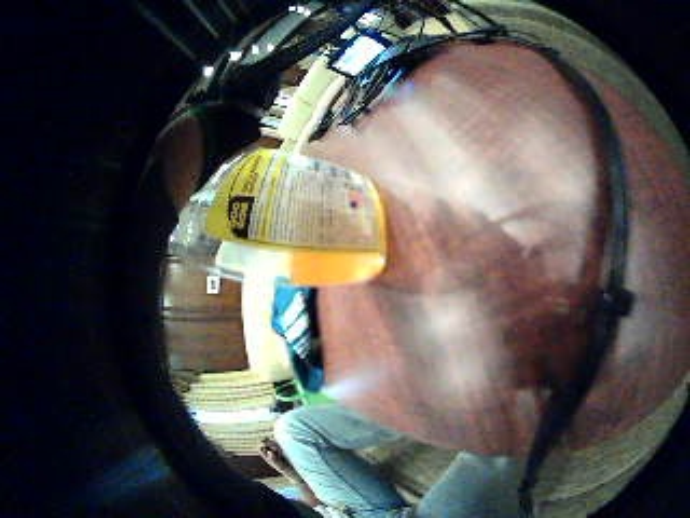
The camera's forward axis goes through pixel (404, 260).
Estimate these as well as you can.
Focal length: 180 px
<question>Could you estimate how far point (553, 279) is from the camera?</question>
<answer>2.4 inches</answer>
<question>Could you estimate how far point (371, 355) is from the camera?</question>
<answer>5.9 inches</answer>
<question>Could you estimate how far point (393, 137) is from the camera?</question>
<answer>6.1 inches</answer>
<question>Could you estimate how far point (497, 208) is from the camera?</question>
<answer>3.3 inches</answer>
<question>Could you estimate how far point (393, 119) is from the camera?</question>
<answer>6.3 inches</answer>
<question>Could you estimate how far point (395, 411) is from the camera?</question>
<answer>4.8 inches</answer>
